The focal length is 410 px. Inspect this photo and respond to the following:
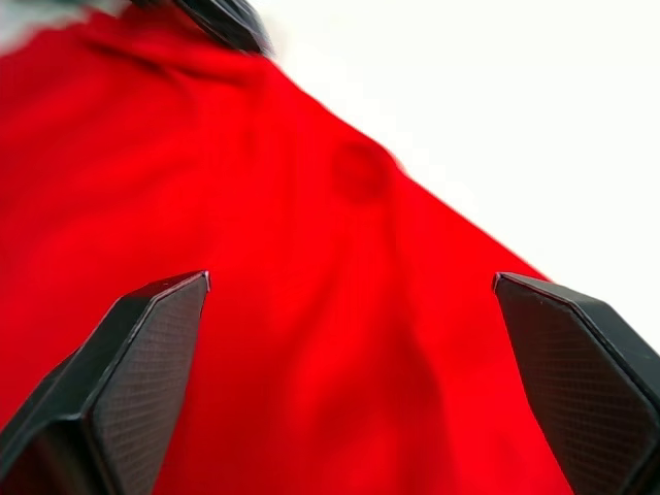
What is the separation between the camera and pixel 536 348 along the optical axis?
0.268ft

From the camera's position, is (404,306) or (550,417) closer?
(550,417)

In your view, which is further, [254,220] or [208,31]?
[208,31]

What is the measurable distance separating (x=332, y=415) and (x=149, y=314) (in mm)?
68

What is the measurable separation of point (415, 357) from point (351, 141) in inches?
4.69

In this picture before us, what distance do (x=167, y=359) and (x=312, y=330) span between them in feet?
0.219

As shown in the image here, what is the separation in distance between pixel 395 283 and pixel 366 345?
0.028 metres

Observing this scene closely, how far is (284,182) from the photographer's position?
191 millimetres

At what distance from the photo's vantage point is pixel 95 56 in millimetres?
257

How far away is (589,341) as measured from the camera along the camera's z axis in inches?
2.56

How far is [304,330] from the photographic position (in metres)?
0.137

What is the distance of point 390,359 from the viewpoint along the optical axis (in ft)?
0.422

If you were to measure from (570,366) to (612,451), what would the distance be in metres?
0.014

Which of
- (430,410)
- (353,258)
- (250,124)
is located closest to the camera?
(430,410)

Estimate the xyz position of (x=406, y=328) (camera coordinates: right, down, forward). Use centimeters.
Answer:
(2.6, 2.8, 13.6)

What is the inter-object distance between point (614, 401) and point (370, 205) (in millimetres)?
128

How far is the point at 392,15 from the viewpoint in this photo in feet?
1.013

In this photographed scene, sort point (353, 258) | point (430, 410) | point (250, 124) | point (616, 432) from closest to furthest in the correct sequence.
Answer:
point (616, 432) < point (430, 410) < point (353, 258) < point (250, 124)

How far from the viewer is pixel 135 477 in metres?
0.062

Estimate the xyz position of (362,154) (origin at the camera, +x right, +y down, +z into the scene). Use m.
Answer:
(0.016, -0.045, 0.201)

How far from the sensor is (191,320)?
0.091m

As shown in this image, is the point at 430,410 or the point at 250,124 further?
the point at 250,124

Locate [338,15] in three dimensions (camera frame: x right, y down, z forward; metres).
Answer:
(0.006, -0.175, 0.307)
